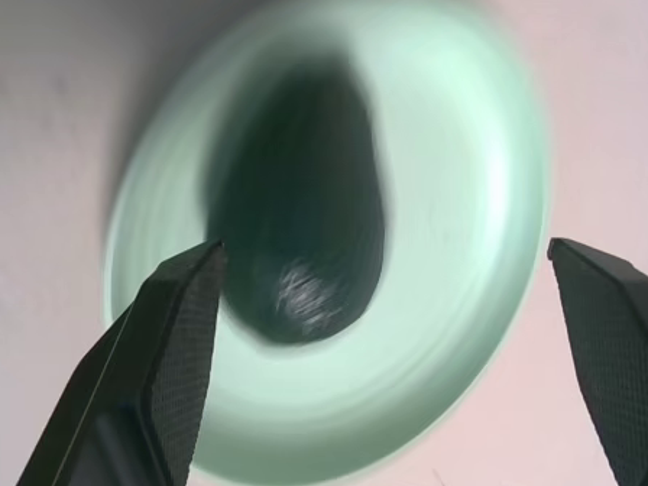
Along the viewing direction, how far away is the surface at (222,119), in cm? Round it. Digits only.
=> 19
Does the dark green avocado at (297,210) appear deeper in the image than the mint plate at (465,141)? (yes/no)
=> no
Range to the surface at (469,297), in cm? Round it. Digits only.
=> 27
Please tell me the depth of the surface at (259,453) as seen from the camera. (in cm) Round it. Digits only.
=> 23
